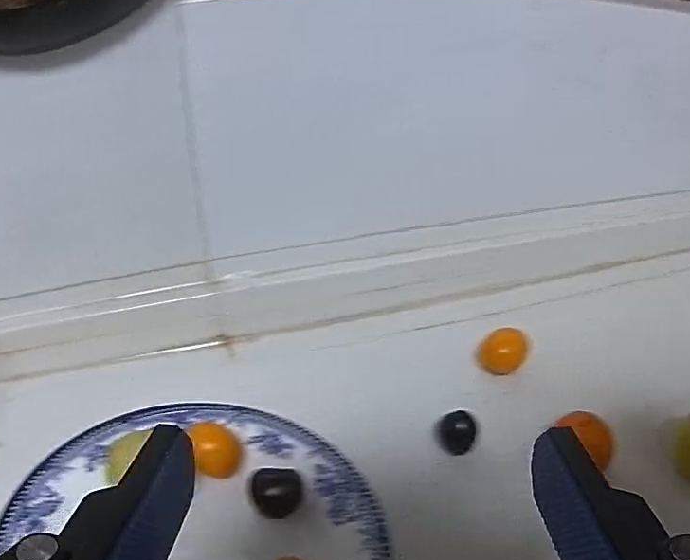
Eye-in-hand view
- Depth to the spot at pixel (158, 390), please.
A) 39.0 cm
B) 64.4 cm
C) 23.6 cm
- A
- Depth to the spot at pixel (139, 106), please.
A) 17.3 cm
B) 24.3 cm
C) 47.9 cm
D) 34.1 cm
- D
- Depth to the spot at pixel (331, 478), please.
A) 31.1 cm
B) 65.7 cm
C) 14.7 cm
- A
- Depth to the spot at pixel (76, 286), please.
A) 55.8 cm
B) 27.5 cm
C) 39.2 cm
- C
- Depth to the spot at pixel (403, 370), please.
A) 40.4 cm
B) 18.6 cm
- A
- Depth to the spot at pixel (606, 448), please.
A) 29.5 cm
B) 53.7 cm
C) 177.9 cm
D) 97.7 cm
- A
